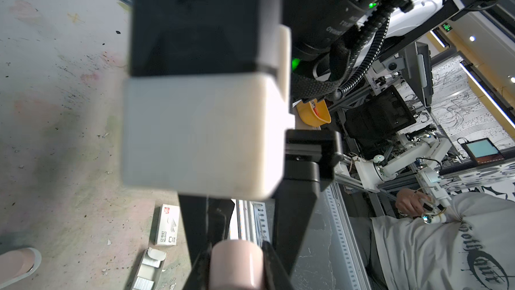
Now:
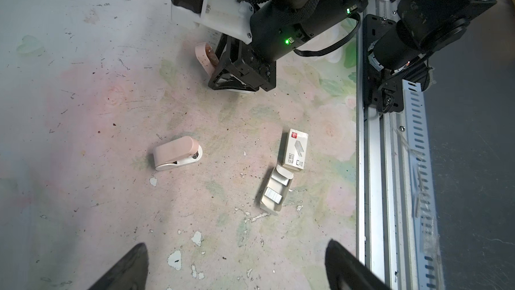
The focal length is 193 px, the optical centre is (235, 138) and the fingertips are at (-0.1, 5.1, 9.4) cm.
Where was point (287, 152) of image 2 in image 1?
[159, 230]
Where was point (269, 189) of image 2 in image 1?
[139, 278]
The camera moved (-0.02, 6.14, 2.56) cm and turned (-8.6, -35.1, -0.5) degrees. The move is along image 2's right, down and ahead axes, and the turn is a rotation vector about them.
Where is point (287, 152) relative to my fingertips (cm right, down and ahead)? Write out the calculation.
Same point in image 1: (159, 230)
Lens distortion: small, but non-square pixels can throw off triangulation
Estimated depth ≈ 28.9 cm
Right of the camera = (x − centre x) × depth ÷ focal length = (287 − 235) × 28.9 ÷ 193 = 7.8 cm
Down from the camera = (y − centre y) × depth ÷ focal length = (152 − 138) × 28.9 ÷ 193 = 2.1 cm
Offset = (right, down, depth) − fingertips = (7.8, 2.1, 28.9) − (-0.1, 5.1, 9.4) = (7.9, -3.0, 19.5) cm
Would the fingertips close on that exact spot? no
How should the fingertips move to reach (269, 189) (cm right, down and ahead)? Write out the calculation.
Same point in image 1: (139, 278)
Lens distortion: small, but non-square pixels can throw off triangulation
Estimated depth ≈ 28.1 cm
Right of the camera ≈ 4.9 cm
Down from the camera ≈ 6.9 cm
Offset = (right, down, depth) − fingertips = (4.9, 6.9, 28.1) − (-0.1, 5.1, 9.4) = (5.0, 1.8, 18.7) cm
Would the fingertips close on that exact spot? no
